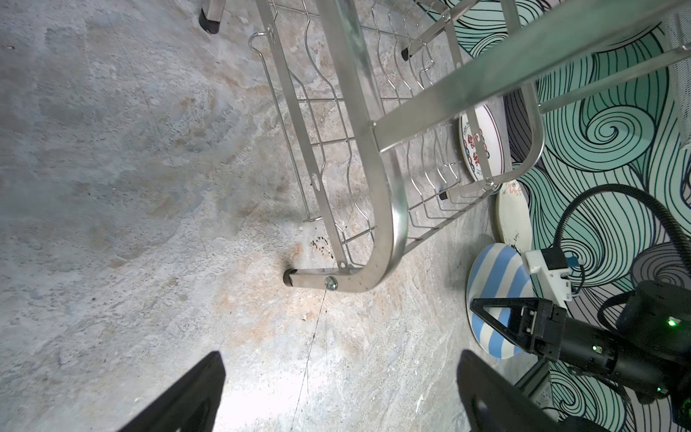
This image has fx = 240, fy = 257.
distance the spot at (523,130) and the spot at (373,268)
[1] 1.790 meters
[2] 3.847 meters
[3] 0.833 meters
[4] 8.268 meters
3
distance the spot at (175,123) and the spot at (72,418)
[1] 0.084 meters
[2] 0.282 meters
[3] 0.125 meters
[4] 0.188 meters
4
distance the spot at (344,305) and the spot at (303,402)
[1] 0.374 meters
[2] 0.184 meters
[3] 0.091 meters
3
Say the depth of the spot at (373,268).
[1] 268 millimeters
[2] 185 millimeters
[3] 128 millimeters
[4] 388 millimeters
3
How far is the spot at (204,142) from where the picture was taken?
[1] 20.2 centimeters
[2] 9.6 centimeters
1
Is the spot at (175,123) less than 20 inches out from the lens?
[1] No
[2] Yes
2
